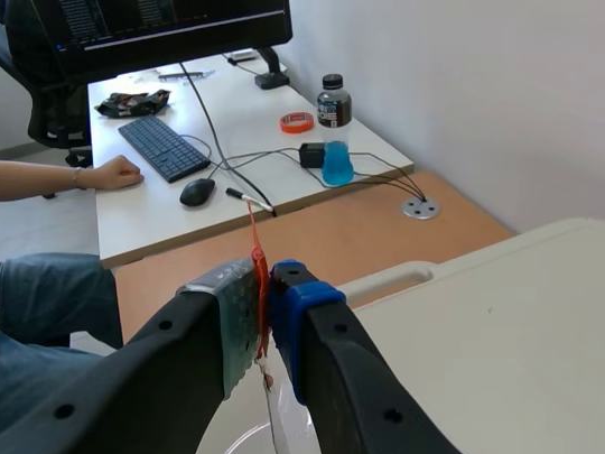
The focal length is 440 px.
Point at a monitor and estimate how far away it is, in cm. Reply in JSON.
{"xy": [103, 39], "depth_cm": 106.1}
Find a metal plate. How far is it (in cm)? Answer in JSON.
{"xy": [419, 210], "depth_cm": 86.5}
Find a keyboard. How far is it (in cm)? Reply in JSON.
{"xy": [163, 148], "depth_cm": 112.2}
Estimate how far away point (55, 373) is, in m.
0.859
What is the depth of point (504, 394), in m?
0.323
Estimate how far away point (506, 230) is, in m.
0.795
